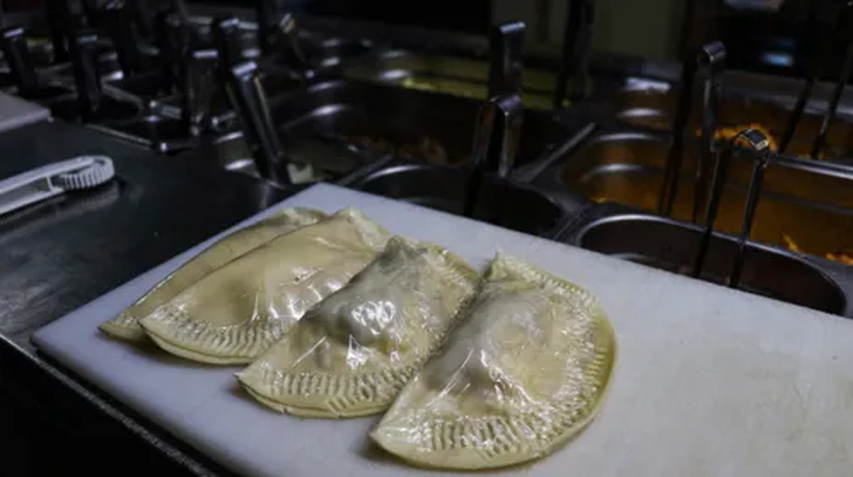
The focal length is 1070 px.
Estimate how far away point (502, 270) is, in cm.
62.3
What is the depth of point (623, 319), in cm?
60.0
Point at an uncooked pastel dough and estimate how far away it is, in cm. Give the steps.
Position in the image: (265, 290)
Endpoints: (162, 348), (381, 227)
Span in the image = sqrt((381 - 162)**2 + (348 - 227)**2) = 250 px
Physical span ~ 14.0 cm
Depth = focal length * physical span / span in the image = 1070 * 14.0 / 250 = 59.9 cm
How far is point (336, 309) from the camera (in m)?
0.573
